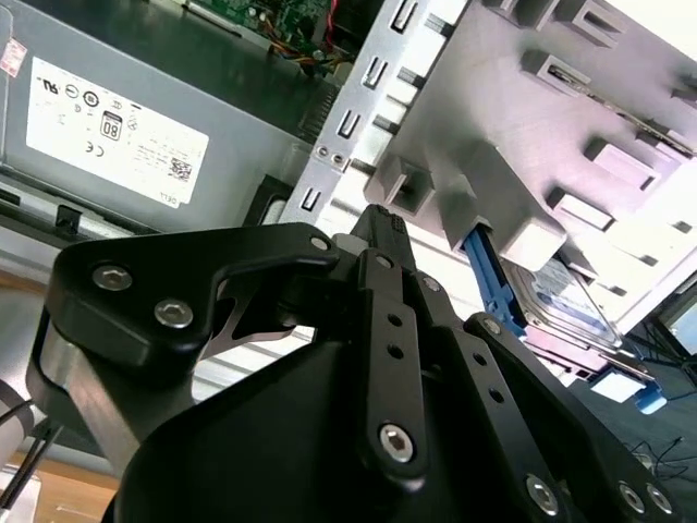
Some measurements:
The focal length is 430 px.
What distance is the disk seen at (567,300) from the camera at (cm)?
29.7 cm or so.
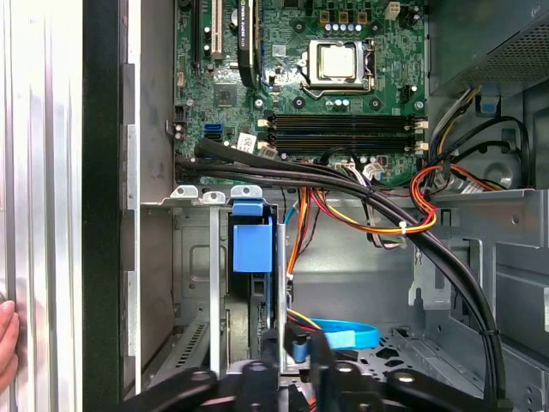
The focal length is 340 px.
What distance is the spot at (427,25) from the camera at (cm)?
33.6 cm or so.
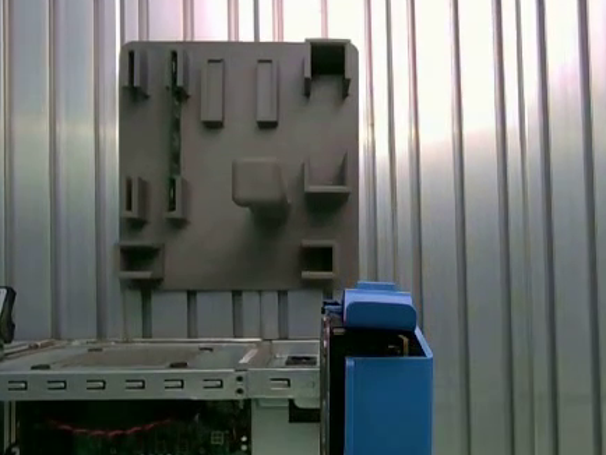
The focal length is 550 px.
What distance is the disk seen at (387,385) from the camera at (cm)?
11.9 cm or so.
